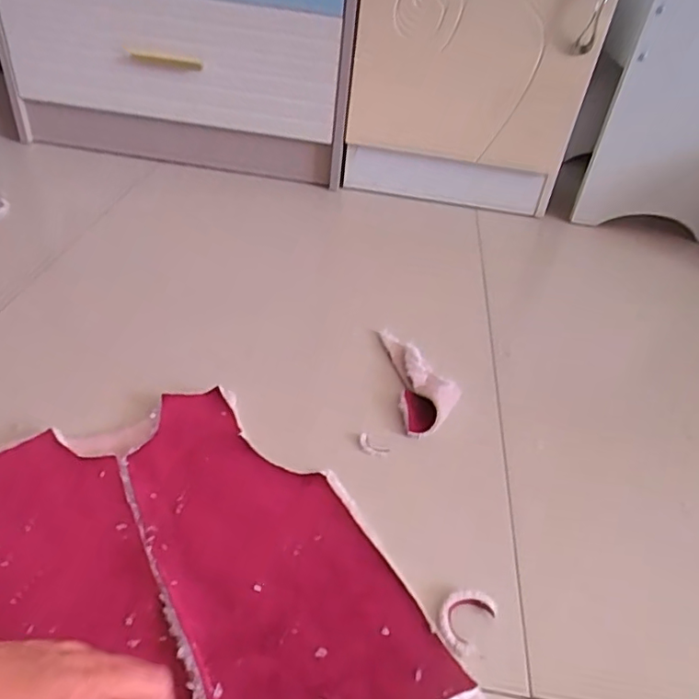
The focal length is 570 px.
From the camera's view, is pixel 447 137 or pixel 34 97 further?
pixel 447 137

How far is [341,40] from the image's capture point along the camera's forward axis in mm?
778

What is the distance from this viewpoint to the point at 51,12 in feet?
2.765

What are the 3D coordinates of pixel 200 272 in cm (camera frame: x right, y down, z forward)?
(-30.1, -15.5, 115.5)

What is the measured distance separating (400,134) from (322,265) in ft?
1.299

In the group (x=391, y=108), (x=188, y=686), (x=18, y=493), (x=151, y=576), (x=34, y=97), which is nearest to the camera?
(x=188, y=686)

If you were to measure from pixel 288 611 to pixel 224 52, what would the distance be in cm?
77.8

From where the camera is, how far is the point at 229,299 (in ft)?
3.853

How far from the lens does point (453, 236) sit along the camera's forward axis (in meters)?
1.020

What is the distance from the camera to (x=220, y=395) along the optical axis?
1.888ft

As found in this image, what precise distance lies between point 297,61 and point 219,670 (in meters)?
0.794

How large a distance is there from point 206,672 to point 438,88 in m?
1.017

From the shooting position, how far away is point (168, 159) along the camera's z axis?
987 millimetres

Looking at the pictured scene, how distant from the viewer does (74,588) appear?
0.415 meters

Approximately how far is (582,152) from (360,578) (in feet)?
3.245

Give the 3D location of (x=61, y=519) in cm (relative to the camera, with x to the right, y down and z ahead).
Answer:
(-23.0, 13.5, 45.7)

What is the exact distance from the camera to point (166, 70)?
87.2 cm

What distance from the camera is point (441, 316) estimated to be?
111.5cm

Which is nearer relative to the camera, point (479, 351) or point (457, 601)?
point (457, 601)

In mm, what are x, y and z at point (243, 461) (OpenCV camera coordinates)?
(-97, 102, 522)

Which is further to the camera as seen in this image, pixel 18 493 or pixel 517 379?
pixel 517 379

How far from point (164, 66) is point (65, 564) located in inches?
29.15

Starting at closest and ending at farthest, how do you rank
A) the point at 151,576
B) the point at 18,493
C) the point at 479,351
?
1. the point at 151,576
2. the point at 18,493
3. the point at 479,351
